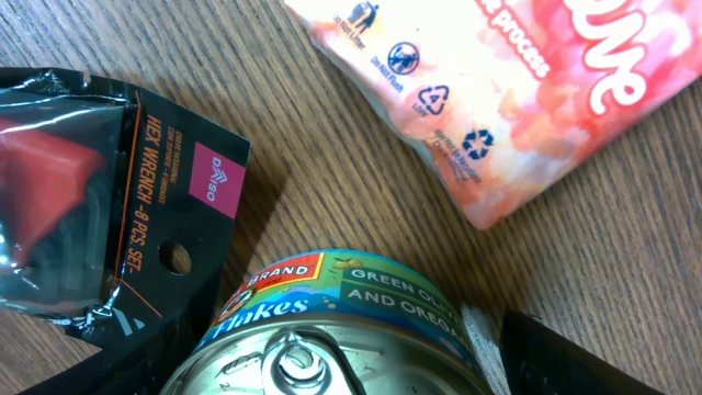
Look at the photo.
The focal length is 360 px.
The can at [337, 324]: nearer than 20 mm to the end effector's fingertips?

No.

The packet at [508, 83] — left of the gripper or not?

No.

